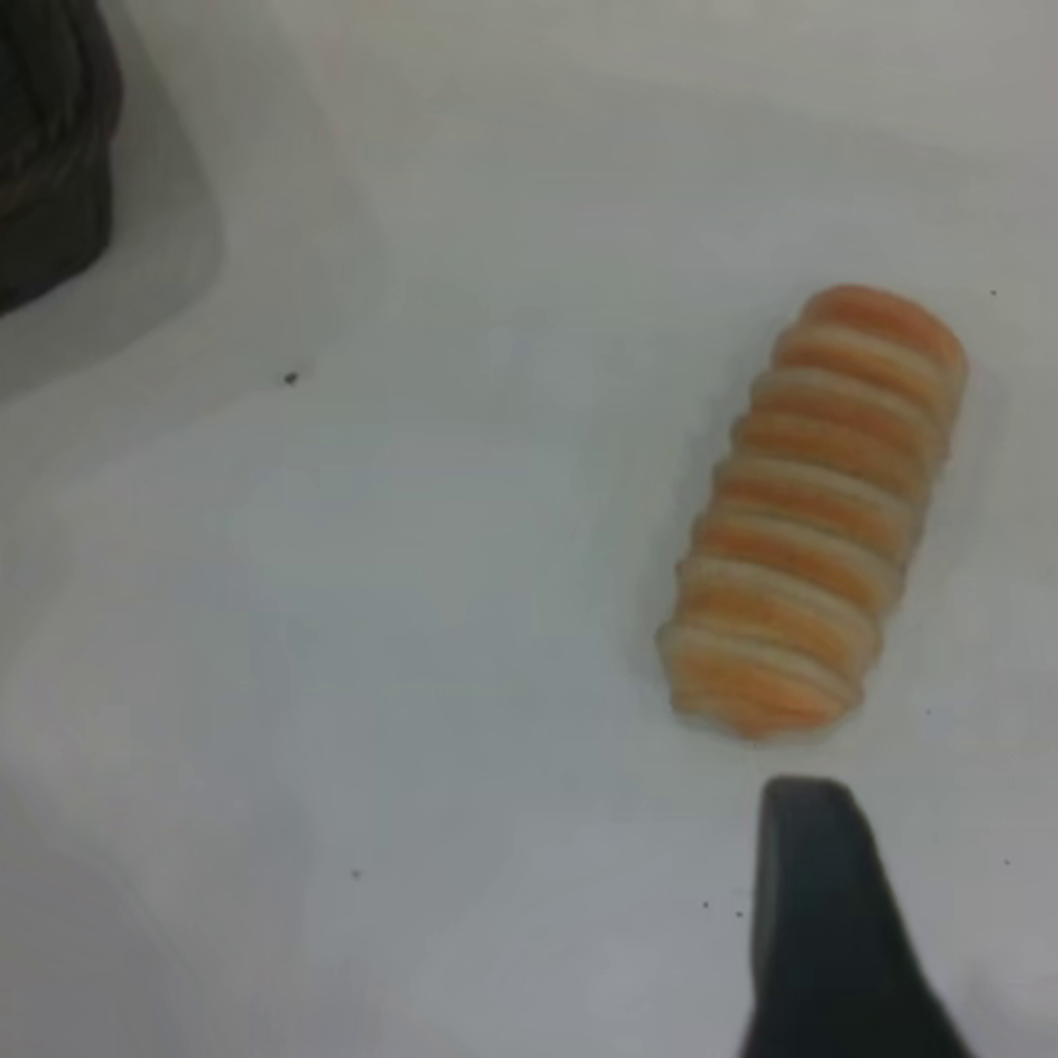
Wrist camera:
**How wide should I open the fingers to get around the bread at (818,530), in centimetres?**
Something like 6.3 centimetres.

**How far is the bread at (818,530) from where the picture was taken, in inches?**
Roughly 15.3 inches.

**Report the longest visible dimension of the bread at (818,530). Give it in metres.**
Around 0.143 metres long.

